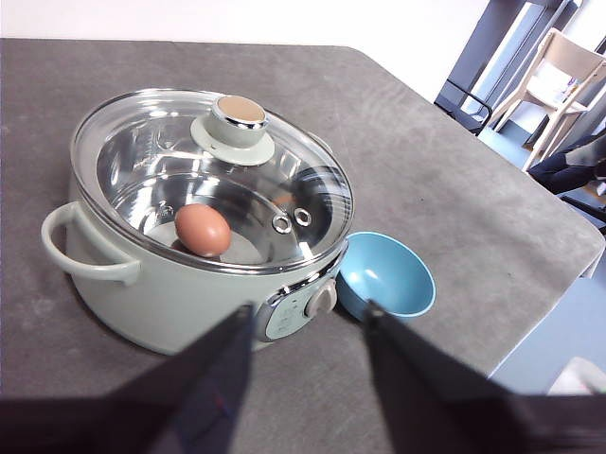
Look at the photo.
[request] Report the depth value at the brown egg. I need it in centimeters. A rough figure will do.
[reply] The camera is 40 cm from the brown egg.
[request] How wide should I open the fingers to get around the brown egg, in centimeters? A rough figure will do.
[reply] roughly 6 cm
[request] How much length does the lid have, in centimeters? A rough figure will do.
[reply] around 24 cm
[request] Which is farther out, the bowl or the lid?
[reply] The bowl is further away.
